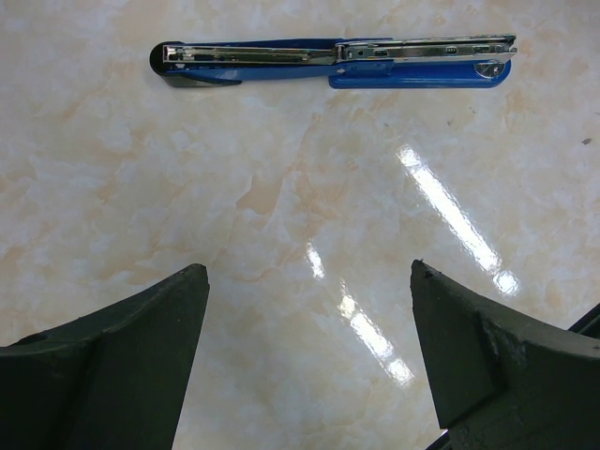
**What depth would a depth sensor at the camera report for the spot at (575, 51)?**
315 mm

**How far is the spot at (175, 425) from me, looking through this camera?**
116 mm

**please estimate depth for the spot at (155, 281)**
290 mm

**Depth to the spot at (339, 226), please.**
298 mm

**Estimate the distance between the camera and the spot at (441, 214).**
303 mm

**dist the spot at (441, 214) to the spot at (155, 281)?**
238 mm

